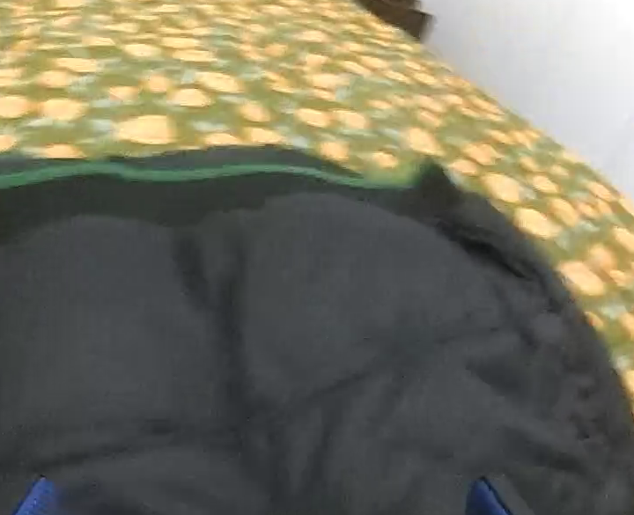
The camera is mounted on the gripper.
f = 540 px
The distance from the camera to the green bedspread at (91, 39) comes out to 57.8 centimetres.
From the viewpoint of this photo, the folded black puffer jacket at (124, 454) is 16.4 centimetres away.
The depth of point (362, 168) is 48.5 centimetres.
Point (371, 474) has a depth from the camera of 19.9 centimetres.
